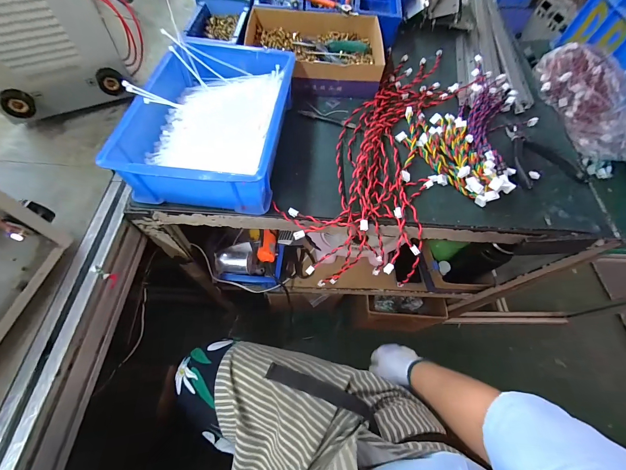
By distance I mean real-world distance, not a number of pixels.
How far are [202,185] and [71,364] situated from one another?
26.5cm

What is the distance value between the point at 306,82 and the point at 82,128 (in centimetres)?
41.0

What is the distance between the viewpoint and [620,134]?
0.539 metres

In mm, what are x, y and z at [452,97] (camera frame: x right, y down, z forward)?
(285, -281, 560)

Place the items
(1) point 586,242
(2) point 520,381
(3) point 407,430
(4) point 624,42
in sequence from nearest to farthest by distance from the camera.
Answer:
(3) point 407,430 → (1) point 586,242 → (4) point 624,42 → (2) point 520,381

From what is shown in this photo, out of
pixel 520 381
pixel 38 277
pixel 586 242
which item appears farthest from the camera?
pixel 520 381

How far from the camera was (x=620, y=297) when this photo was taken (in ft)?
3.802

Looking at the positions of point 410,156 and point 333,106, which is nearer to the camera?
point 410,156

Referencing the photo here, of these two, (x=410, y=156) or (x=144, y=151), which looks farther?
(x=410, y=156)

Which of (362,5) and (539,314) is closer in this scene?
(362,5)

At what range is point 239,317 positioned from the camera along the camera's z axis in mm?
1071

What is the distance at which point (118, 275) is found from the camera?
0.403 m

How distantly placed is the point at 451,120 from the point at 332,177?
10.66 inches

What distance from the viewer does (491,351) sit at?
109.9cm

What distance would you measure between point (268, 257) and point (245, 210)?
0.995 ft

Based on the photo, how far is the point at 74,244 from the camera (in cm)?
37.1

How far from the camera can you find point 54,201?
39.9cm

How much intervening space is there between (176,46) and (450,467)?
2.312 feet

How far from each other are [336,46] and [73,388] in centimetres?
71.2

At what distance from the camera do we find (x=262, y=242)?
0.696 m

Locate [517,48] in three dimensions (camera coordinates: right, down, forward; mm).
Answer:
(497, -453, 666)

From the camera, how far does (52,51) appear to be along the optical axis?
1.399 feet

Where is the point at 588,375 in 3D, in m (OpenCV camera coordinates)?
(1.066, 0.541, 1.059)
